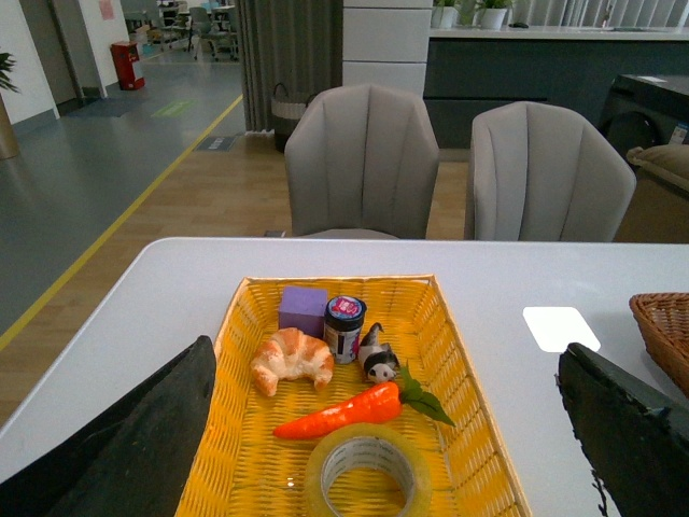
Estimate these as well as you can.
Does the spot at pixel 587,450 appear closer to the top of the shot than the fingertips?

No.

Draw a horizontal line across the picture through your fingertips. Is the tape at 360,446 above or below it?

Below.

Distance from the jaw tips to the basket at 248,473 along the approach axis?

18.2 centimeters.

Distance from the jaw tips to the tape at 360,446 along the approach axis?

18.8 centimeters.

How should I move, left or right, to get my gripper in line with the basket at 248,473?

Left.

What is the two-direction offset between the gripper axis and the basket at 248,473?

Left: 10.2 centimeters / down: 31.7 centimeters.

